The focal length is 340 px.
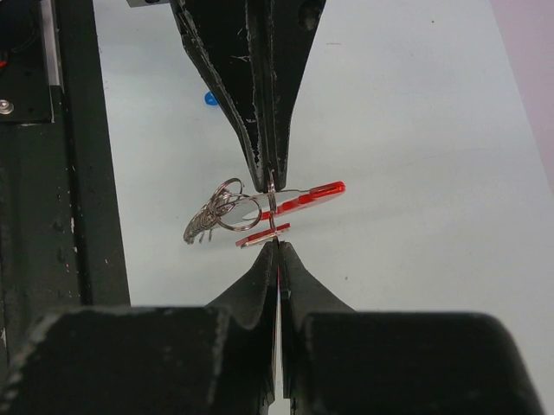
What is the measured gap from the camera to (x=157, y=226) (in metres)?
0.361

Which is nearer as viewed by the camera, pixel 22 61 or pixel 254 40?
pixel 254 40

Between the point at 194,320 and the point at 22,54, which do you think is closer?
the point at 194,320

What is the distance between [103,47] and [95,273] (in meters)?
0.254

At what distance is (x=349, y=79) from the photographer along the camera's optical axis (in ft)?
1.615

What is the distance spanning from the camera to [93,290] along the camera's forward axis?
1.091ft

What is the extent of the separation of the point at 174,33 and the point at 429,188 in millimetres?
407

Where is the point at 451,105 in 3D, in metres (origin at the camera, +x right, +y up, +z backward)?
(0.280, 0.172, -0.553)

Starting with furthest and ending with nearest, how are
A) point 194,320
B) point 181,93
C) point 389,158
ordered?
point 389,158, point 181,93, point 194,320

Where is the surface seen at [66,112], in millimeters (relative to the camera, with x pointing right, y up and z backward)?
(-229, 103, -357)

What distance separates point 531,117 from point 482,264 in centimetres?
30.9

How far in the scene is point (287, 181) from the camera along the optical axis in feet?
1.390

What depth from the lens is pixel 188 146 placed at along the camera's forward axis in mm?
391

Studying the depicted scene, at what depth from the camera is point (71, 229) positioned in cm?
33.1

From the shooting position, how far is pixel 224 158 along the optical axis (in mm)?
402

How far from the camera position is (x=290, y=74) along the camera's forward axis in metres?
0.122

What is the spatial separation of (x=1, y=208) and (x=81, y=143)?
9.6 centimetres
